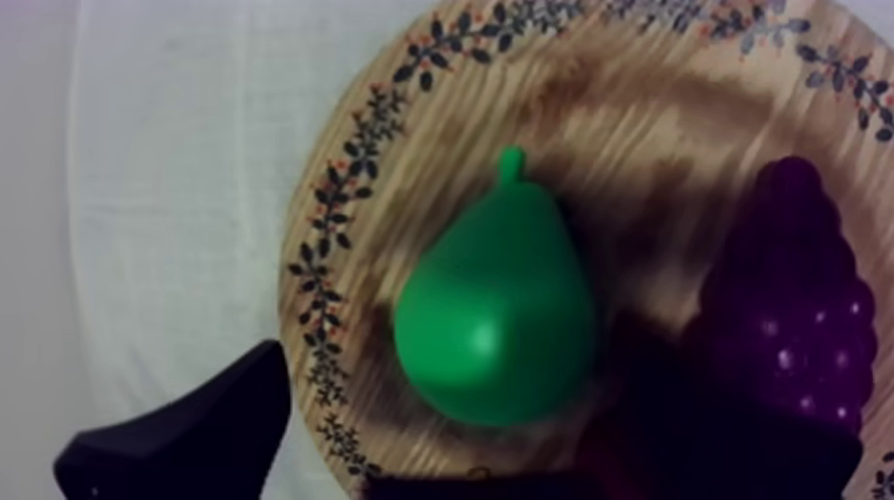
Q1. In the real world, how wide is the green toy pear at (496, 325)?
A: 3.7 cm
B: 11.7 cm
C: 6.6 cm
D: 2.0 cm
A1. C

